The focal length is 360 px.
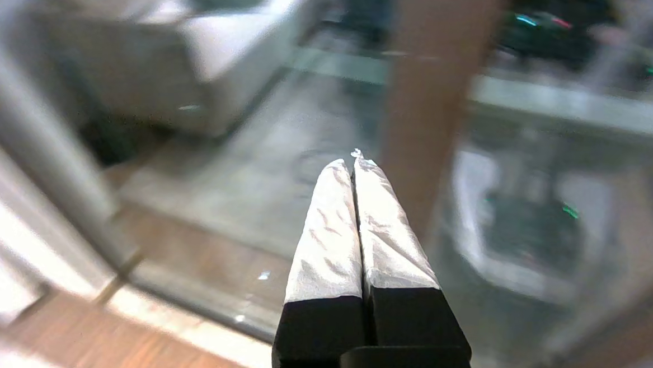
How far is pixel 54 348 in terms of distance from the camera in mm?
1012

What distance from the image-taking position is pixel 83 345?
101.5 cm

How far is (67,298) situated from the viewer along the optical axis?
109.3 cm

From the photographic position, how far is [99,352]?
1009 mm
